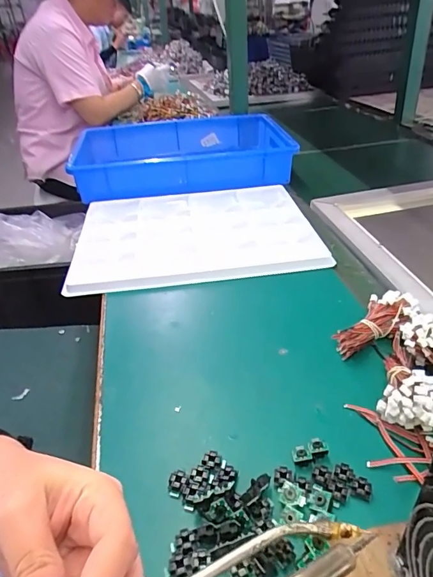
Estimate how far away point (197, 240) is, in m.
0.664
